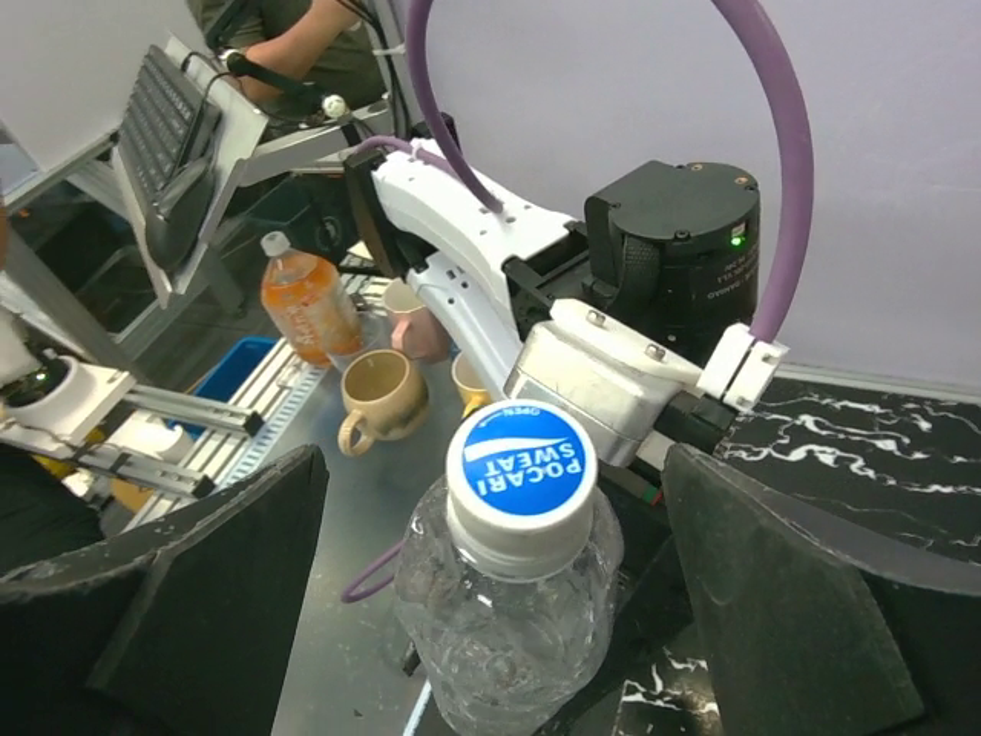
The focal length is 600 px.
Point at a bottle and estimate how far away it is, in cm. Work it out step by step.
Pixel: (308, 305)
Endpoints: (271, 234), (334, 353)
Apparent size = √((334 − 271)² + (353 − 234)²) = 135 px
Physical size ≈ 17.7 cm
Depth = focal length × physical size ÷ apparent size = 600 × 17.7 ÷ 135 = 78.7 cm
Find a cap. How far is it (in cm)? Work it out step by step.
Pixel: (518, 459)
Endpoints: (521, 400), (521, 578)
Apparent size = 578 − 400 = 178 px
Physical size ≈ 3.5 cm
Depth = focal length × physical size ÷ apparent size = 600 × 3.5 ÷ 178 = 11.8 cm
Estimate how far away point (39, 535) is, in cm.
78.2
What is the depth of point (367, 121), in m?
0.697
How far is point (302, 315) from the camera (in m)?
0.796
